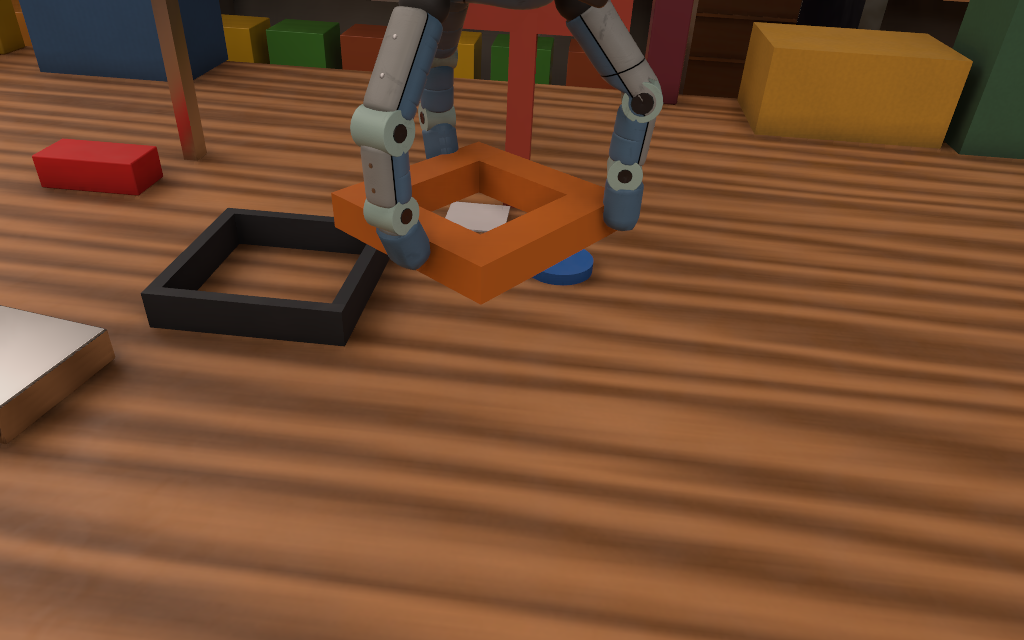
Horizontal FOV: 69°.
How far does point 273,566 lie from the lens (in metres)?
0.45

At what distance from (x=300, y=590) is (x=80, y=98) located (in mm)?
1035

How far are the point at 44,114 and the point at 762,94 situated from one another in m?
1.07

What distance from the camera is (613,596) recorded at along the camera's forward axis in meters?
0.44

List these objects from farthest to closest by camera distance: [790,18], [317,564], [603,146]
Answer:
[790,18], [603,146], [317,564]

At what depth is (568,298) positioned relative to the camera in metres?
0.72

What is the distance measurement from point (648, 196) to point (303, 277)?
1.453 feet

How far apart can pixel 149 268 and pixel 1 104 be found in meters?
0.62

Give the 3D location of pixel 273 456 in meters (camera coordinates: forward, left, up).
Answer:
(0.522, 0.168, -0.096)

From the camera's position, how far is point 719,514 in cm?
49.5

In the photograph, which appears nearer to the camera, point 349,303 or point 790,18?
point 349,303

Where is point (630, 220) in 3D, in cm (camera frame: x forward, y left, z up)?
(34.7, -5.6, 4.7)

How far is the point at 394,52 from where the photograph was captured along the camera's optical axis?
0.895 feet

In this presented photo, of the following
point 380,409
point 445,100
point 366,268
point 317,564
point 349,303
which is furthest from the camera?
point 366,268

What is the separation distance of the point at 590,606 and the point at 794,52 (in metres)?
0.93

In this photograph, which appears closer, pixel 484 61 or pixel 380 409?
pixel 380 409

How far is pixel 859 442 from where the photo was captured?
56.1 cm

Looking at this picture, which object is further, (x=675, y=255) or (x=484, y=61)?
(x=484, y=61)

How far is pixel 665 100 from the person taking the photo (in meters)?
1.25

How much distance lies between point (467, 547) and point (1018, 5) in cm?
105.5

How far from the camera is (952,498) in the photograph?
51.7 cm

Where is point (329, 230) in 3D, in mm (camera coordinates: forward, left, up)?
(761, 188, 92)

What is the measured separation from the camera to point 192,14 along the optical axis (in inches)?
48.61
